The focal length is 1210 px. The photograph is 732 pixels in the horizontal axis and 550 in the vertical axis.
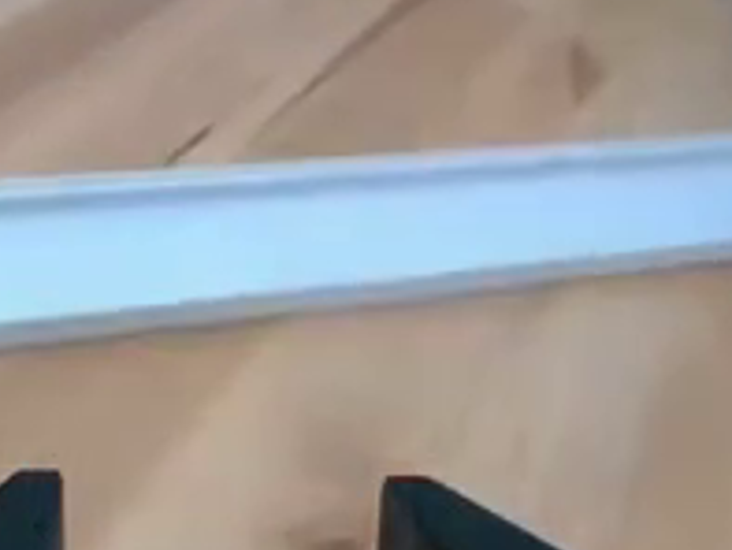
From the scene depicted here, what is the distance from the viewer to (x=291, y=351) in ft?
0.958

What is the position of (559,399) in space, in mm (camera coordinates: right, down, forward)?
(46, 31, 309)

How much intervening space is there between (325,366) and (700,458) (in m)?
0.093

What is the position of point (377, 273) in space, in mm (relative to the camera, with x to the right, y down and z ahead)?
(1, 0, 325)

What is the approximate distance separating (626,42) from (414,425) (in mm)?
256

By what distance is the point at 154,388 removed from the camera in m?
0.267

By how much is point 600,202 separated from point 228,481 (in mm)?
180

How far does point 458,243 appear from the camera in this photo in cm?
34.9

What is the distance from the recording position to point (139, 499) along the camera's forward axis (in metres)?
0.241

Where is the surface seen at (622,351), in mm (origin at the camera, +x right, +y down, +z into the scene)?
(65, 20, 333)

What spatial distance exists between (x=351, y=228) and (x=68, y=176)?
0.079 m

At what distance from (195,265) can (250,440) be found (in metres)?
0.059

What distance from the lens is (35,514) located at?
9.0 cm

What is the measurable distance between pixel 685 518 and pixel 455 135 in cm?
15.3

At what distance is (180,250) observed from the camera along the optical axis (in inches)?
12.08

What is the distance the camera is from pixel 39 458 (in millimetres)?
240

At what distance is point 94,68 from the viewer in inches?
14.39

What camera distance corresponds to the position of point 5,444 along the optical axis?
23.9cm
